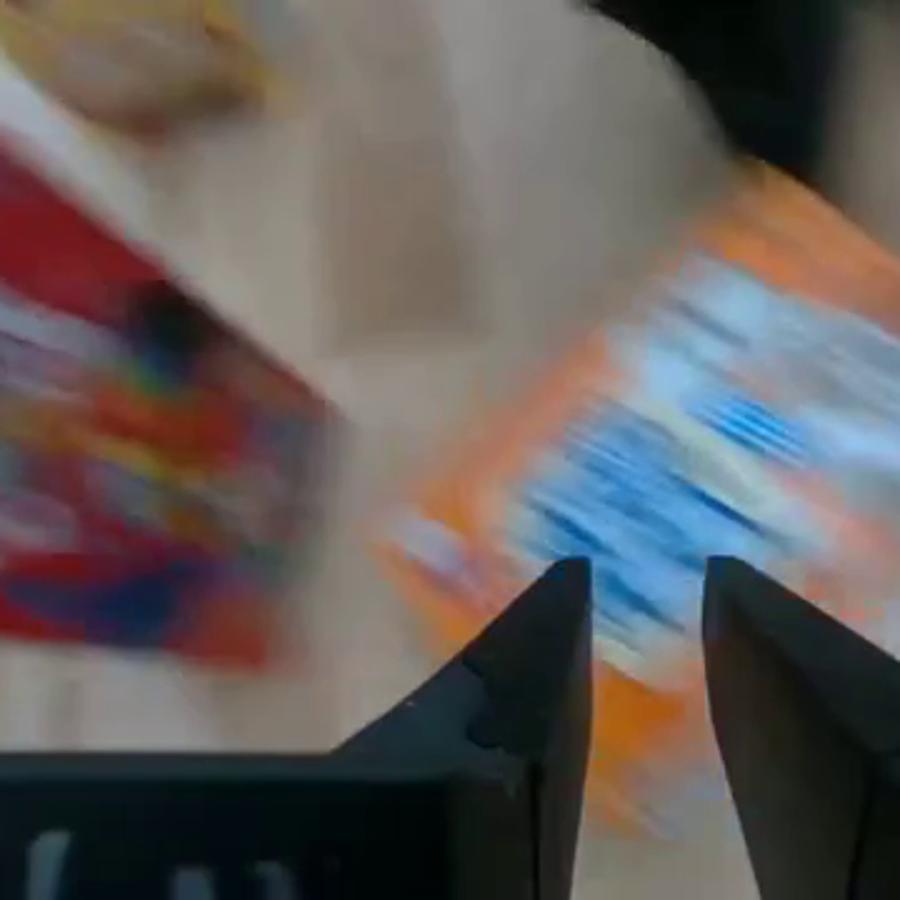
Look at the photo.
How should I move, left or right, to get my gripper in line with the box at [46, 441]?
left

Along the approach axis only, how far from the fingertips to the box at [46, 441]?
3.2 cm

